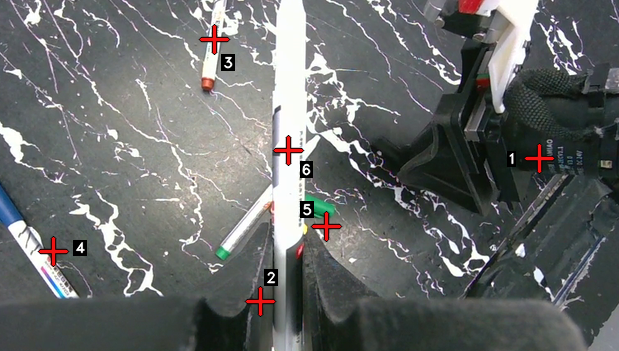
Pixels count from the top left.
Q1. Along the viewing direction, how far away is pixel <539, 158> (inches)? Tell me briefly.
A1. Pixel <539, 158> sits about 8.2 inches away.

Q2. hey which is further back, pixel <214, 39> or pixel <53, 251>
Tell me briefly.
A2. pixel <214, 39>

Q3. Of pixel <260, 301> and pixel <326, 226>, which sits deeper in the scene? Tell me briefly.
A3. pixel <326, 226>

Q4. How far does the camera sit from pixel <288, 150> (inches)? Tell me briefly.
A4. 4.1 inches, roughly.

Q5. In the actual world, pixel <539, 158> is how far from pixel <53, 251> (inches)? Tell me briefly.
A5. Looks like 12.8 inches.

